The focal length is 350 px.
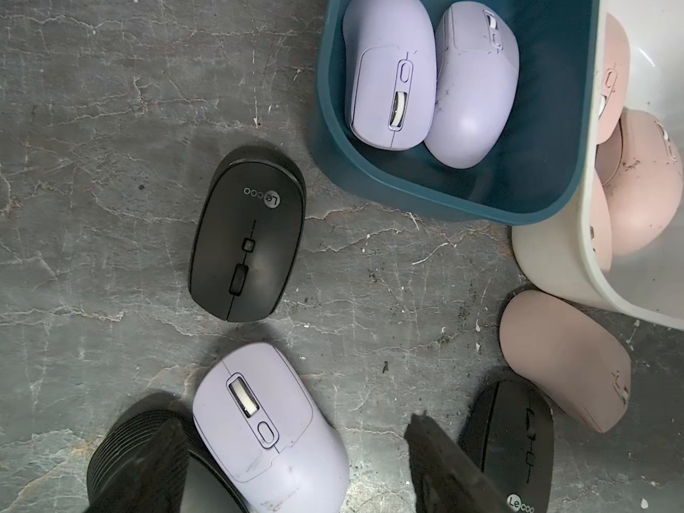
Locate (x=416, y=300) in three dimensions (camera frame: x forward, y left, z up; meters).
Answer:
(0.253, -0.050, -0.028)

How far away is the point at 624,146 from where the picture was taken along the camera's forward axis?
29.2 cm

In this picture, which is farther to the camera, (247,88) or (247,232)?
(247,88)

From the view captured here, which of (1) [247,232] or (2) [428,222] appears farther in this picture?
(2) [428,222]

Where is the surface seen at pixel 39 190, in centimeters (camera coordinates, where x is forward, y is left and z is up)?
(17.5, 17.1, 3.5)

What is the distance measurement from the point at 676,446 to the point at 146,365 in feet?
1.368

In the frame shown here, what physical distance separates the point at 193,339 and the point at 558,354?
0.239 metres

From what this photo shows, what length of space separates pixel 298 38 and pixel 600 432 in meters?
0.358

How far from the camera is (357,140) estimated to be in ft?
0.791

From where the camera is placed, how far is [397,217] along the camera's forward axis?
253mm

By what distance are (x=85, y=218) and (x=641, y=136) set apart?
1.277 feet

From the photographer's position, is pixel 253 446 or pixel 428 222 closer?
pixel 253 446

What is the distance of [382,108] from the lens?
0.221 m

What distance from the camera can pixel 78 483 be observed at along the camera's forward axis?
0.572 ft

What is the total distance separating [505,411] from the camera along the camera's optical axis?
24.5 cm

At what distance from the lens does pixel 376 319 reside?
0.793 feet

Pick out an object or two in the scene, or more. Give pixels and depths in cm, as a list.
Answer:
- lavender mouse (267, 438): 17.9 cm

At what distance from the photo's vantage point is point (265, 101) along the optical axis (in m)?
0.225
